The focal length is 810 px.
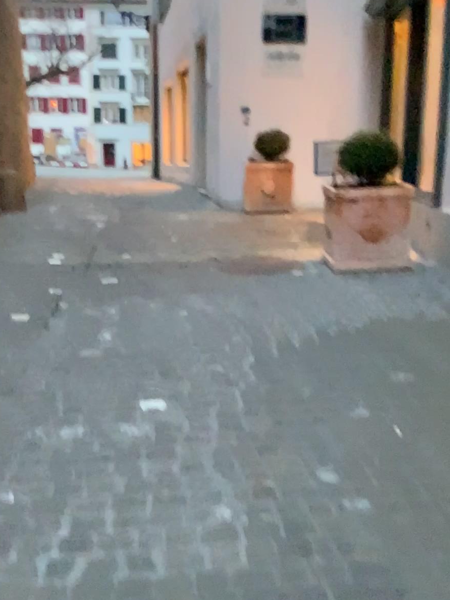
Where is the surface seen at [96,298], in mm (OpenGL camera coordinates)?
(-733, 6, -4591)

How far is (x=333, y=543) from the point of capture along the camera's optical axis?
2.17m

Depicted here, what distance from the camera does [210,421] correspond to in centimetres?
299

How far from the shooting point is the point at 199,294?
4.61 m

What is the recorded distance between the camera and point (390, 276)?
4.91m

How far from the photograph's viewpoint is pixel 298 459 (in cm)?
268

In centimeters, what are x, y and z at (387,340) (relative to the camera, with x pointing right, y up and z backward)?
(76, -19, -379)

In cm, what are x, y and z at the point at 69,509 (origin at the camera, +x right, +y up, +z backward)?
(-46, -62, -239)

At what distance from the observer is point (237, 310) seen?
4.31 meters

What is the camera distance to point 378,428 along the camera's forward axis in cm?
289

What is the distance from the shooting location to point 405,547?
2151mm

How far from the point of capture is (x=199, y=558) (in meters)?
2.11
